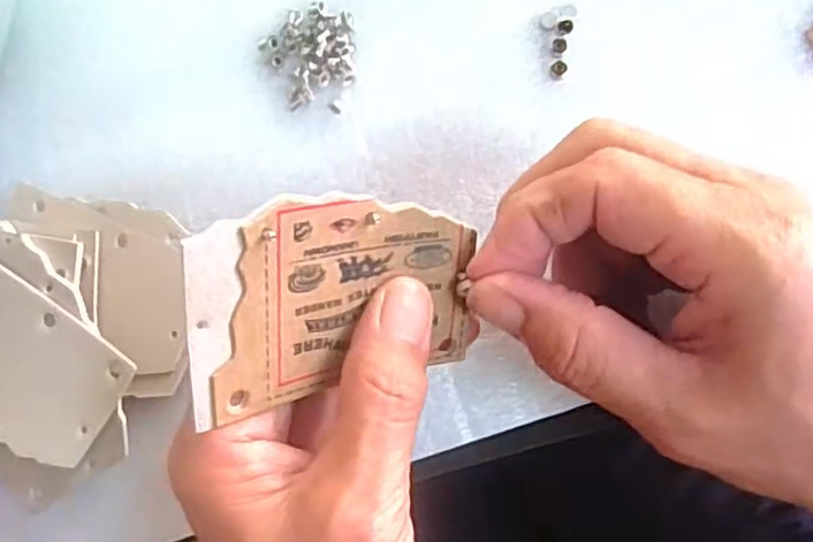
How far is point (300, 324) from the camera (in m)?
0.190
